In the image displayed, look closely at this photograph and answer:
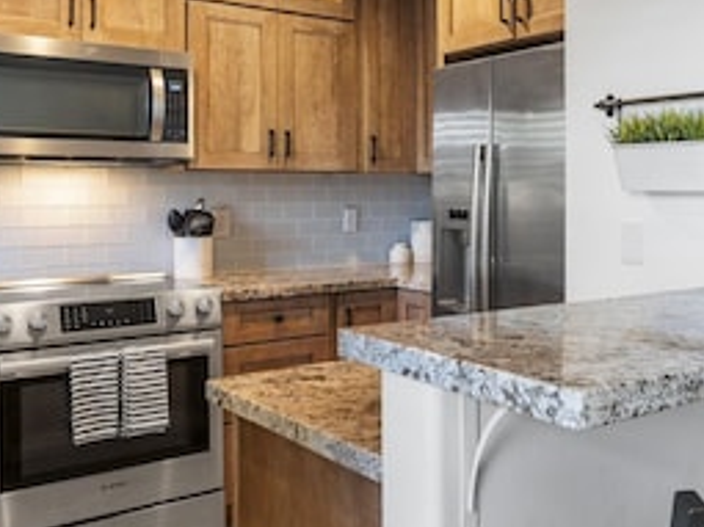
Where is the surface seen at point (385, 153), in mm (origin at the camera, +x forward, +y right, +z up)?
(4218, 172, 524)

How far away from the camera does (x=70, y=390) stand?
322cm

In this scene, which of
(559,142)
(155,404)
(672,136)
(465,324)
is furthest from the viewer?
(155,404)

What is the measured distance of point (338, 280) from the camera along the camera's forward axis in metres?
3.78

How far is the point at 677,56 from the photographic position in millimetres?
2294

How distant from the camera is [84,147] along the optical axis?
138 inches

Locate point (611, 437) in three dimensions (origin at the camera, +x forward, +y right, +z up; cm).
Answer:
(136, 41, -27)

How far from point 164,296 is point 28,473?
0.69m

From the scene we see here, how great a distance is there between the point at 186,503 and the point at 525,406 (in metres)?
2.71

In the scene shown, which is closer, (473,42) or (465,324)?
(465,324)

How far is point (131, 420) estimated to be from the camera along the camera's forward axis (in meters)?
3.33

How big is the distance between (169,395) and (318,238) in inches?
50.9

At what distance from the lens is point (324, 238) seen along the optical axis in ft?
14.6

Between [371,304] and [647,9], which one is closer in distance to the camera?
[647,9]

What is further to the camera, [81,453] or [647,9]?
[81,453]

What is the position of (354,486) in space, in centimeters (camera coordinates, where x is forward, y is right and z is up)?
(148, 1, -36)

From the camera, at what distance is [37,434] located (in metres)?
3.21

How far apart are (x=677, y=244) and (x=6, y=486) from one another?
2259mm

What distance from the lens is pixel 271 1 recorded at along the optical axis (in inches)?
155

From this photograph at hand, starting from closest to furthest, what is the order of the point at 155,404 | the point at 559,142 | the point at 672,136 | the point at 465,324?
the point at 465,324
the point at 672,136
the point at 559,142
the point at 155,404

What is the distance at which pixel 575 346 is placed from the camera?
44.7 inches

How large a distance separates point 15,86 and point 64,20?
0.32 m

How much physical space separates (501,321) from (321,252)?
121 inches
